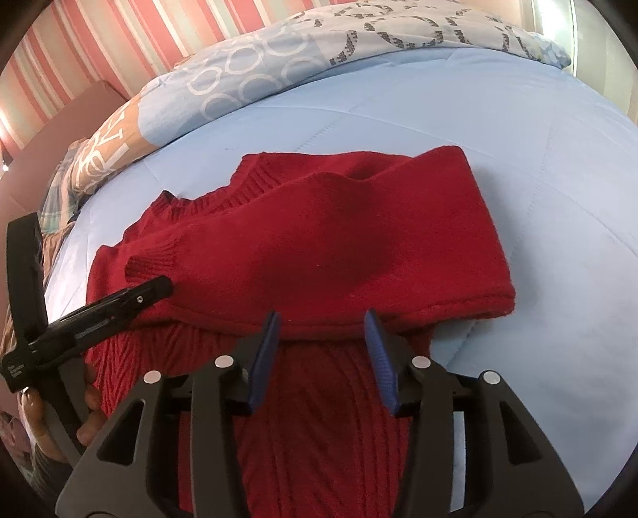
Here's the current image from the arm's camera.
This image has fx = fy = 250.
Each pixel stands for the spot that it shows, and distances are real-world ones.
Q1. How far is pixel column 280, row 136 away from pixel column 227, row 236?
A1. 7.9 in

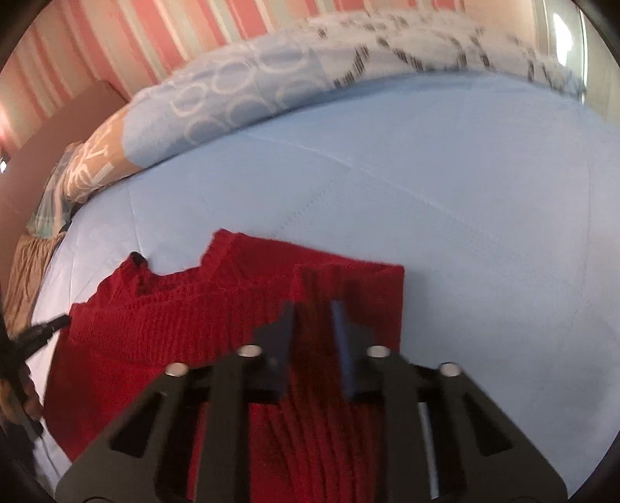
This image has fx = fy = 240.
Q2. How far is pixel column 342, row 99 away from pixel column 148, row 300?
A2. 15.8 in

